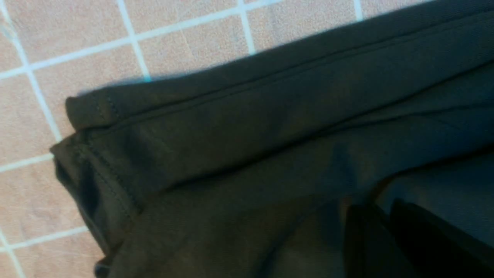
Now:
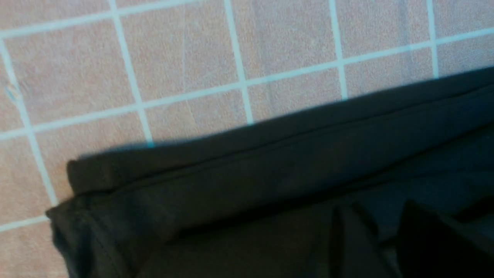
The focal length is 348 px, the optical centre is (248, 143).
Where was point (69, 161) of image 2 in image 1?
[68, 98]
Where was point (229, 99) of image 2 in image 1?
[228, 26]
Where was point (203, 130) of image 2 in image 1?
[200, 62]
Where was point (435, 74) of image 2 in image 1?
out of view
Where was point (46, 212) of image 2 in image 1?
[50, 149]
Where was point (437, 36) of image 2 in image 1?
out of view
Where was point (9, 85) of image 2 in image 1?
[4, 22]
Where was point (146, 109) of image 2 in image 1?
[139, 42]
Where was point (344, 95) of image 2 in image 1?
[358, 15]
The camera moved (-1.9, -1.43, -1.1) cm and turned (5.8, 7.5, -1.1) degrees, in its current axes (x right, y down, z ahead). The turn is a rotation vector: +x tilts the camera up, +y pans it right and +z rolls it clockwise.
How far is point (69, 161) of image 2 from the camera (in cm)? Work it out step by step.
Match in image 1: (68, 98)
Lens distortion: small
Corrected for the turn = (68, 98) rotated by (-5.8, -7.5, 1.1) degrees = (8, 127)
Disparity in x = 8 − 69 = -61 px
Pixels from centre = 8 − 248 = -240 px
Depth = (focal length × move right − pixels from centre × move ahead) / disparity = (348 × (-1.9) − (-240) × (-1.1)) / (-61) = (-661.2 − 264) / (-61) = -925.2 / (-61) = 15.2 cm
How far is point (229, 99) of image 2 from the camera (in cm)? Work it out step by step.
Match in image 1: (228, 26)
Lens distortion: small
Corrected for the turn = (228, 26) rotated by (-5.8, -7.5, 1.1) degrees = (185, 62)
Disparity in x = 185 − 229 = -44 px
Pixels from centre = 185 − 248 = -63 px
Depth = (focal length × move right − pixels from centre × move ahead) / disparity = (348 × (-1.9) − (-63) × (-1.1)) / (-44) = (-661.2 − 69.3) / (-44) = -730.5 / (-44) = 16.6 cm
